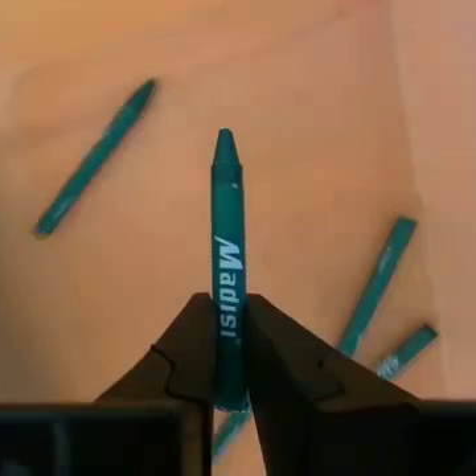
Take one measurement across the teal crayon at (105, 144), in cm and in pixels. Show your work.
True size ~ 8.7 cm
Edges: (39, 234), (154, 81)
Size in pixels = sqrt((154 - 39)**2 + (234 - 81)**2) = 191 px
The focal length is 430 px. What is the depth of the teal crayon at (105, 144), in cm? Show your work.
Depth = focal length * true size / size in pixels = 430 * 8.7 / 191 = 19.6 cm
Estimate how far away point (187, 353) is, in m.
0.073
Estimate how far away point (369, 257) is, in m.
0.177
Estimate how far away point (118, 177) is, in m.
0.190
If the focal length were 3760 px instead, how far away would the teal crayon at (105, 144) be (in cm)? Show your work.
Depth = focal length * true size / size in pixels = 3760 * 8.7 / 191 = 171.3 cm
